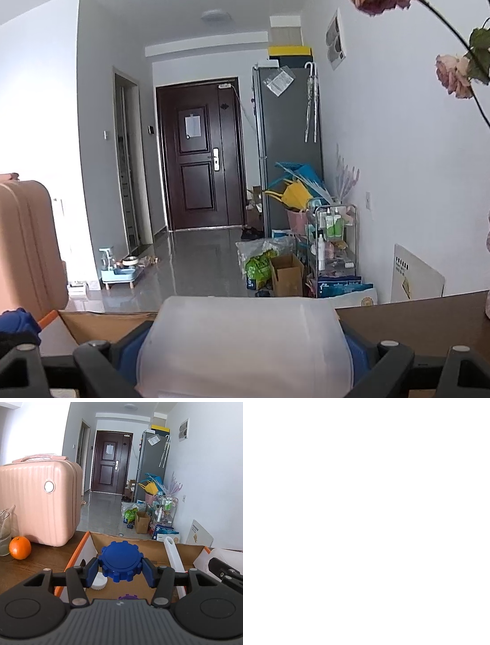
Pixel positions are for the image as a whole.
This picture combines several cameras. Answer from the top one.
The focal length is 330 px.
range to the translucent plastic container near 243,349 ... 0.1 m
closest between point 332,65 and point 225,80 ... point 332,65
point 106,205 to point 268,255 depth separation ... 0.5 m
point 268,255 ↔ the translucent plastic container near 243,349 distance ... 2.4 m
point 298,130 distance from viewpoint ... 2.9 m
